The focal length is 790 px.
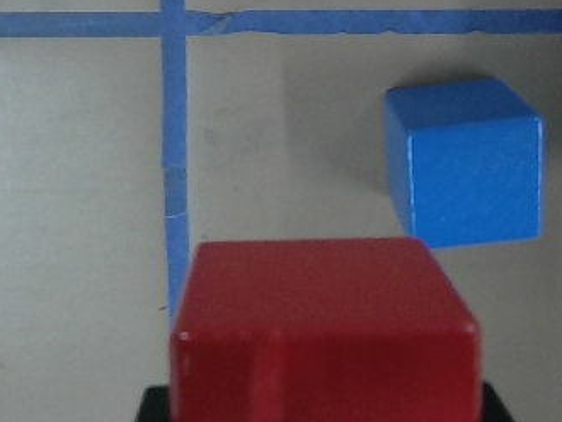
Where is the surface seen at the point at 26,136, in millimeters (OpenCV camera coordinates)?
(-106, -31, 326)

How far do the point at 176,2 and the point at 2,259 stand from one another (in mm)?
140

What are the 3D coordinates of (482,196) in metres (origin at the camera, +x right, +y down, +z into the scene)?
(0.073, -0.005, 0.291)

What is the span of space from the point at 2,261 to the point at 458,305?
263 mm

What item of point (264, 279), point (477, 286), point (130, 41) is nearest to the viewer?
point (264, 279)

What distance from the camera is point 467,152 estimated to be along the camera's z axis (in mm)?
284

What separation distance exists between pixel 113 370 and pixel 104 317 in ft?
0.096

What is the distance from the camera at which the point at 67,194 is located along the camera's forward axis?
1.110ft

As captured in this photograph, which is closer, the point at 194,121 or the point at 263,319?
the point at 263,319

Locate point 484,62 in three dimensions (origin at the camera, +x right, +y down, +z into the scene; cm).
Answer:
(8.3, -6.1, 32.2)

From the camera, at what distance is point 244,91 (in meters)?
0.322

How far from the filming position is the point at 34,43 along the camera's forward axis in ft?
1.013

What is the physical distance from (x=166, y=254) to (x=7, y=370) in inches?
3.86

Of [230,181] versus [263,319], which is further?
[230,181]

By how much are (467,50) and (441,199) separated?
0.070 m

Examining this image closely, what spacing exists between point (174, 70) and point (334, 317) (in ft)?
0.666

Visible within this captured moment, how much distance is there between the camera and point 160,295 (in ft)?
1.191

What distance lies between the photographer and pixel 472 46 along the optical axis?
0.319 meters

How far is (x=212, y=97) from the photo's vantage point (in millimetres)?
323

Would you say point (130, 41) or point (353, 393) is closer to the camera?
point (353, 393)

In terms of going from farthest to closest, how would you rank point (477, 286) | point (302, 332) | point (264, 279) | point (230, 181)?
1. point (477, 286)
2. point (230, 181)
3. point (264, 279)
4. point (302, 332)

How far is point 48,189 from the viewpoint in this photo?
33.7cm

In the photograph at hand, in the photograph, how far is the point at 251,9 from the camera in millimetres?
308
